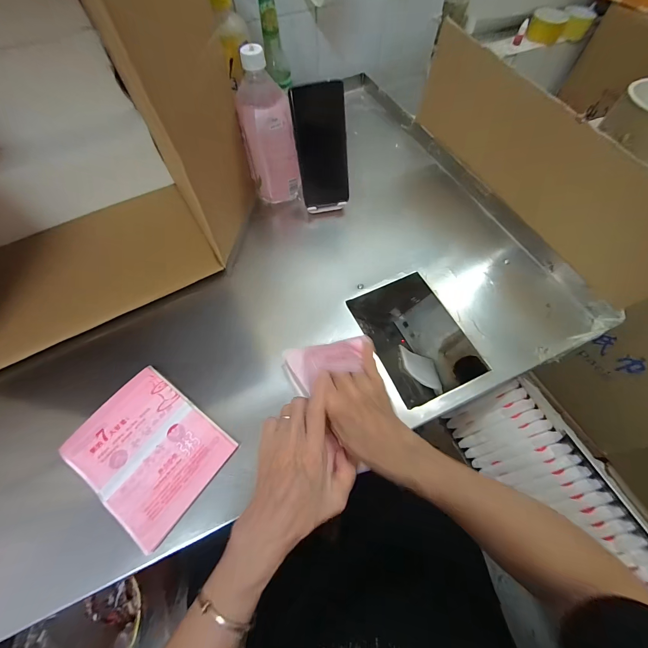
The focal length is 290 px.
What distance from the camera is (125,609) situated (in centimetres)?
66.4

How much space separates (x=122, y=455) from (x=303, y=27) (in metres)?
0.786

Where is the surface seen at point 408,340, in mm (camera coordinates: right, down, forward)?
(166, 33, 570)

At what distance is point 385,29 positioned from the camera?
1.999 feet

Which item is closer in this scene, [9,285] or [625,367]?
[9,285]

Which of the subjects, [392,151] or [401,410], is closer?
[401,410]

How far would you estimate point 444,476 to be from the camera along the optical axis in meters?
0.285

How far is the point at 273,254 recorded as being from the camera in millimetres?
512

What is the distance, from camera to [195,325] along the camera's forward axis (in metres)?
0.478

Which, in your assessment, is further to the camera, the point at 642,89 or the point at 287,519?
the point at 642,89

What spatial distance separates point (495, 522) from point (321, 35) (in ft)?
2.768

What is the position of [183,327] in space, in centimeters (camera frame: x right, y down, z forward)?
(-22.7, 0.6, 46.7)

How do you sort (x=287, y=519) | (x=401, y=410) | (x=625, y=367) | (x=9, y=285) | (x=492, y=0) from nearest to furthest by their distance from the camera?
(x=287, y=519)
(x=401, y=410)
(x=9, y=285)
(x=625, y=367)
(x=492, y=0)

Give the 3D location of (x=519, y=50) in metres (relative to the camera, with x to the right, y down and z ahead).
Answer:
(0.545, -0.763, 0.806)

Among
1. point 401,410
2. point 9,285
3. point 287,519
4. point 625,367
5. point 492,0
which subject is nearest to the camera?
point 287,519

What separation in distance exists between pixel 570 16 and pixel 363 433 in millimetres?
1251

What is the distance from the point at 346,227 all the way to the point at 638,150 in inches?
15.94

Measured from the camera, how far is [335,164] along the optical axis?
458 millimetres

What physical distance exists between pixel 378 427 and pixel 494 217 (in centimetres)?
40.6

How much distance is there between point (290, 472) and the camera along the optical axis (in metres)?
0.273

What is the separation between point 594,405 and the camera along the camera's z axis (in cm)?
58.5

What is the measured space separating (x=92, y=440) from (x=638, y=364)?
78.4 centimetres

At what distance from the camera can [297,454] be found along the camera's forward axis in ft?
0.918
